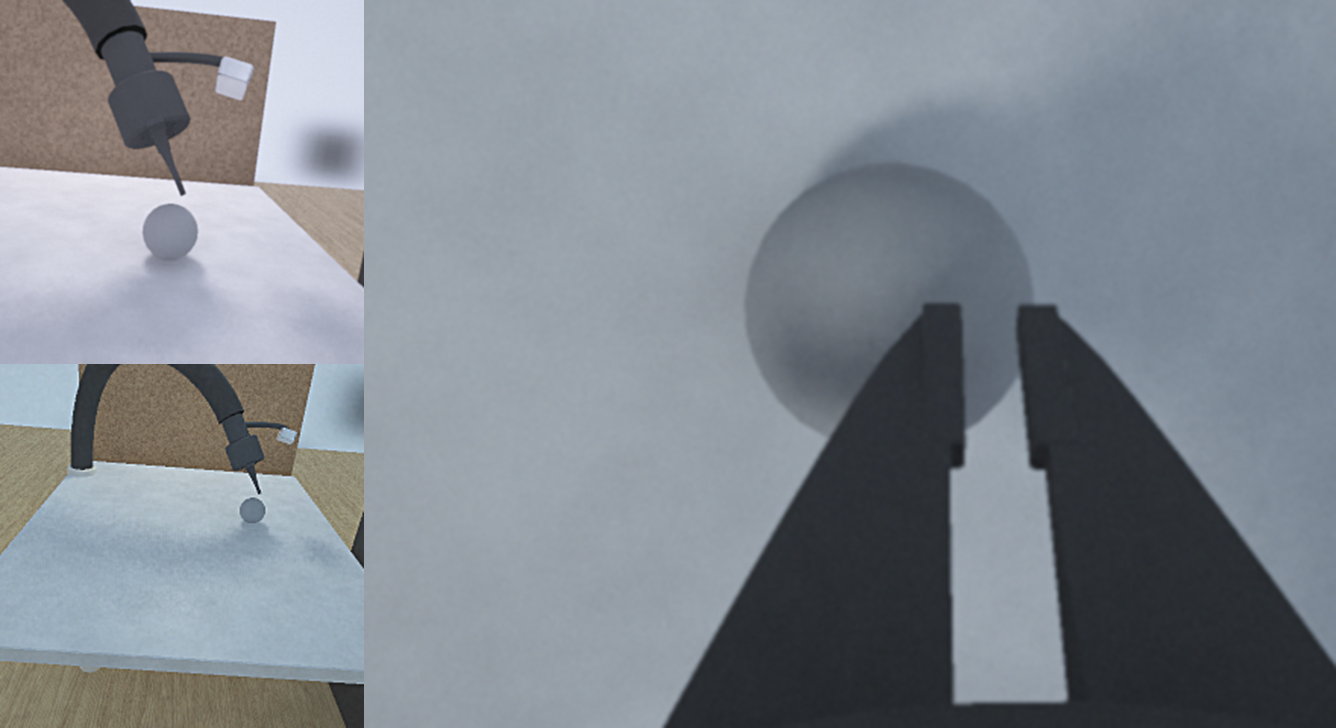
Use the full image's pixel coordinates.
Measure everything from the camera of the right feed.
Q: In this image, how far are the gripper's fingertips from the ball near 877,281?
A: 2.5 centimeters
